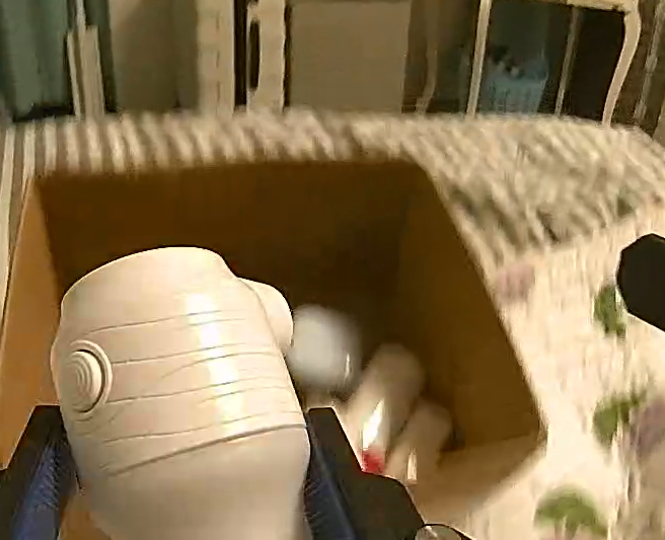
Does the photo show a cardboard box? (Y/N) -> Y.
